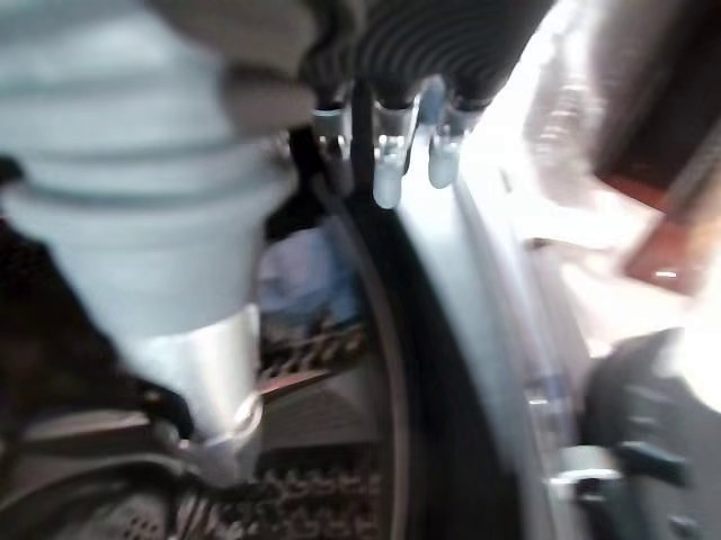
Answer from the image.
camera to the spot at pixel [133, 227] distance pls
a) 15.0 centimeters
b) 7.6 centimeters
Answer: b)
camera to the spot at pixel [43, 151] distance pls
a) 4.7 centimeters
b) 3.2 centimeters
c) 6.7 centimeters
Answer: c)
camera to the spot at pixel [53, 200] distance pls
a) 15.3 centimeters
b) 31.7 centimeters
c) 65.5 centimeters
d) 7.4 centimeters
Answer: d)
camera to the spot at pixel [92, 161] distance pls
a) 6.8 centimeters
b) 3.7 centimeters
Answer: a)
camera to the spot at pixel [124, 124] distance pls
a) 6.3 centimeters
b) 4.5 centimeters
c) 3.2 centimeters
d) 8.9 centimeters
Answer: a)
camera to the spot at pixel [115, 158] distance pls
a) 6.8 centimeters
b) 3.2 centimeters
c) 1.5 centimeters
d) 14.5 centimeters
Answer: a)
